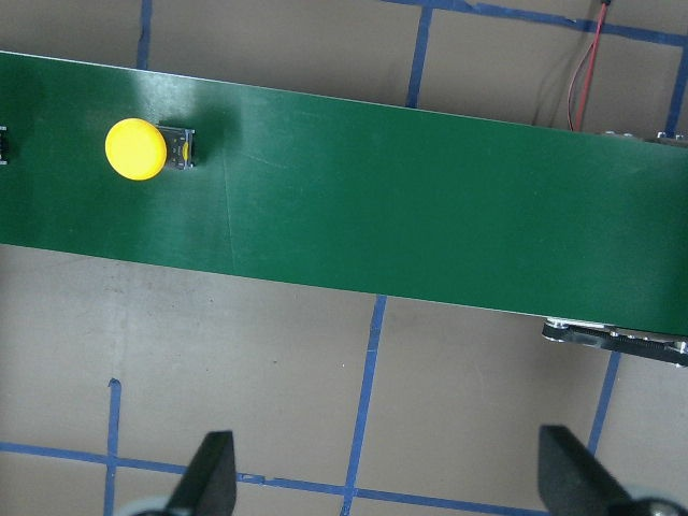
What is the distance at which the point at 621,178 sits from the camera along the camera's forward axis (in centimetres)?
38.8

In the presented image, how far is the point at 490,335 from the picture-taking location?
0.486 meters

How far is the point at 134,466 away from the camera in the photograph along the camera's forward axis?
0.512m

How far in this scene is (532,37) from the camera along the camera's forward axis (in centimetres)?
43.7

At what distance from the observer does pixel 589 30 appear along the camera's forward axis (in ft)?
1.432

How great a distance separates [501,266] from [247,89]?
0.239 meters

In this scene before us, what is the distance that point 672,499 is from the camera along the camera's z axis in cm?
51.8

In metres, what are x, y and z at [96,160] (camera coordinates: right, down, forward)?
(-0.193, -0.075, 0.385)

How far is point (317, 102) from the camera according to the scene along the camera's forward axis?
0.376m

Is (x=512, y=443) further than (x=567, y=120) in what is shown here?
Yes

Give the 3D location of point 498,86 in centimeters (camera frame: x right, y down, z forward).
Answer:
(13.5, -15.3, 44.5)

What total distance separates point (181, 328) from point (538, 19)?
43.1 centimetres

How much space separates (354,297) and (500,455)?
22.3 cm

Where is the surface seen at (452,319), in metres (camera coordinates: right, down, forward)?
(0.102, 0.060, 0.483)

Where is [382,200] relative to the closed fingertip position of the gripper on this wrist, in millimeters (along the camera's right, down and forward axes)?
(16, -103, 229)

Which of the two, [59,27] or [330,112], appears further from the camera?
[59,27]

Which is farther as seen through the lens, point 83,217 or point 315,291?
point 315,291

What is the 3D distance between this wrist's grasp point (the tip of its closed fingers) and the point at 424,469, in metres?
0.391

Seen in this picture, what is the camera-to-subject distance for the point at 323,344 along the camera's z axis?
488 mm

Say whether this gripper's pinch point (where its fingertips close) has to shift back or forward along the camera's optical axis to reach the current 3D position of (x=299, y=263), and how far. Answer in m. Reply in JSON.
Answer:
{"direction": "forward", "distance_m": 0.238}

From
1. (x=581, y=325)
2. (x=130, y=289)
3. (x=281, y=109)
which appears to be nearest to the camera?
(x=281, y=109)

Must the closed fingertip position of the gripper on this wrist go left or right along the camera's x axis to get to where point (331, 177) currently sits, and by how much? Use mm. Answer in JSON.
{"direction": "left", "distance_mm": 23}

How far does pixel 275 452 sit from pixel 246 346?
0.115 m

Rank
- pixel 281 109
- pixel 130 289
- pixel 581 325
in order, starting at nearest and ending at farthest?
pixel 281 109 < pixel 581 325 < pixel 130 289

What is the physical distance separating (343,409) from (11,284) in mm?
343

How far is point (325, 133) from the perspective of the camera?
1.249 ft

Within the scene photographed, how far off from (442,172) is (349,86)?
0.416ft
